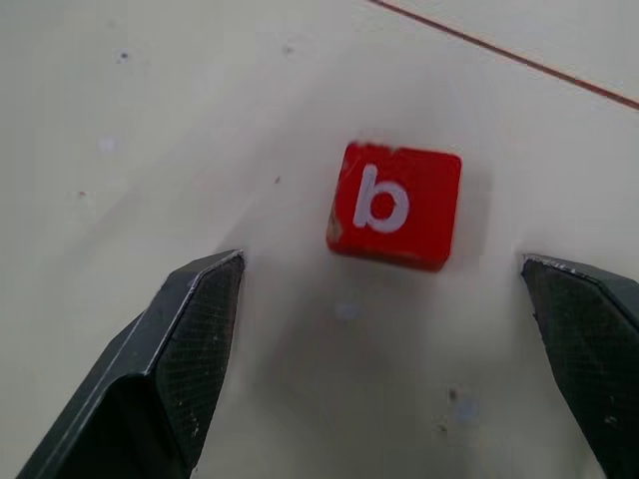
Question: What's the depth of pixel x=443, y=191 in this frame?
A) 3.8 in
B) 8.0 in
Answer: A)

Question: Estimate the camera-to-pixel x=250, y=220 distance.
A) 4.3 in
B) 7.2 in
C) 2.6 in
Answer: A)

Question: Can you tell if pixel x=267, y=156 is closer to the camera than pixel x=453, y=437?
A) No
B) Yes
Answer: A)

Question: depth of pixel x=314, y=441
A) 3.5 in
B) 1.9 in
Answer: A)

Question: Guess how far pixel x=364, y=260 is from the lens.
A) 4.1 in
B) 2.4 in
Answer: A)

